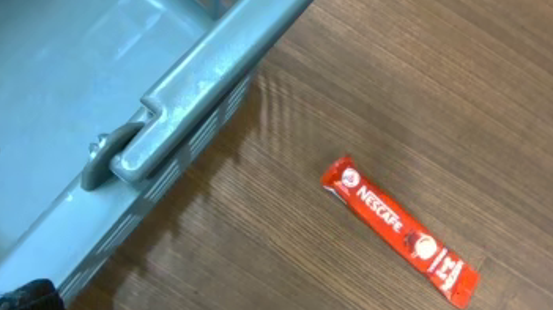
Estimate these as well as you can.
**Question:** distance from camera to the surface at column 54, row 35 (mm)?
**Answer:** I'd say 406mm.

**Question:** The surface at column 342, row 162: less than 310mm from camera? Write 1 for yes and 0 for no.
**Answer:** 0

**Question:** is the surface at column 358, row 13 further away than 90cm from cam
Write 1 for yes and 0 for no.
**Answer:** 0

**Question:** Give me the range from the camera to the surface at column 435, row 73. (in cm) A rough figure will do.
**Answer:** Approximately 46cm.

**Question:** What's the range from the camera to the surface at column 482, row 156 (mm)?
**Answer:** Roughly 443mm.

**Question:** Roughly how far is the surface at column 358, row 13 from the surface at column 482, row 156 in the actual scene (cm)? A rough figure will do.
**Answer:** approx 17cm

